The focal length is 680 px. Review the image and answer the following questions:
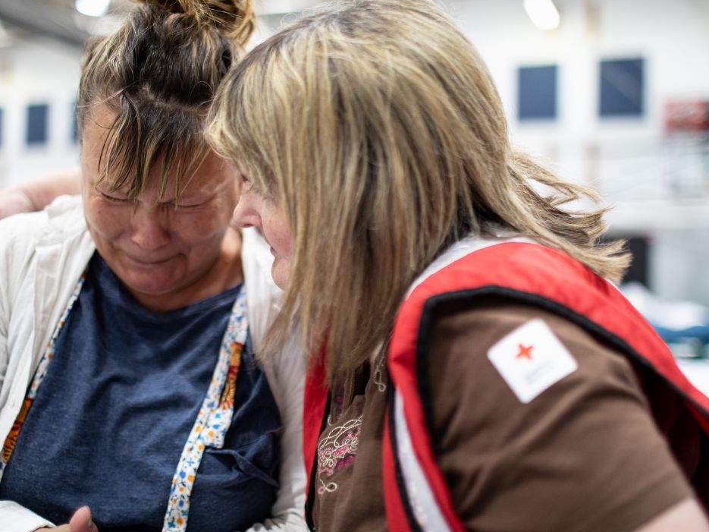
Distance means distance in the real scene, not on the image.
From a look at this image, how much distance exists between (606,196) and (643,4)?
8.70 meters

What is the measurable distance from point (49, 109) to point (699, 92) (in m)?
9.65

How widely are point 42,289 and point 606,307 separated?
1.08 metres

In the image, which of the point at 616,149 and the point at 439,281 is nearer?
the point at 439,281

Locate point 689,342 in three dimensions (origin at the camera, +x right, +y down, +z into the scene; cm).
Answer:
(278, 64, 563)

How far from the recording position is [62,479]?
1263mm

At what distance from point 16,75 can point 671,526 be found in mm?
12711

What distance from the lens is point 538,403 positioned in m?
0.71

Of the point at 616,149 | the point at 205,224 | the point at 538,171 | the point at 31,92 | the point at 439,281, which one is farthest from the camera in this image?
the point at 31,92

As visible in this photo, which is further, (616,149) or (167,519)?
(616,149)

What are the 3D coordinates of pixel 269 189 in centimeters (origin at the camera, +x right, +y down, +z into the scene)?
(-13, -11, 101)

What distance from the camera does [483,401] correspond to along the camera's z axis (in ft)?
2.43

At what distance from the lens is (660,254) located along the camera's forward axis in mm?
8173

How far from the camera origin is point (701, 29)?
8.49 meters

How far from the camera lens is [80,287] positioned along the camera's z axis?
1.41 metres

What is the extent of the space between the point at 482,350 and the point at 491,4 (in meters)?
9.53

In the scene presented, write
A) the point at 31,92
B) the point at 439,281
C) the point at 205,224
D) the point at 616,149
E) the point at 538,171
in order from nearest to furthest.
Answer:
the point at 439,281
the point at 538,171
the point at 205,224
the point at 616,149
the point at 31,92

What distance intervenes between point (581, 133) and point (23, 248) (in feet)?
27.6

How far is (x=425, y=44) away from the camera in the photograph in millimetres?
934

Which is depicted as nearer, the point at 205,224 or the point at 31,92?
the point at 205,224

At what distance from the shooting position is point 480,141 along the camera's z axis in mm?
959

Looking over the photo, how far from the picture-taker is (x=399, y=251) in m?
0.92

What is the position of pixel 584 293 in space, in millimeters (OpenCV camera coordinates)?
(265, 32, 783)
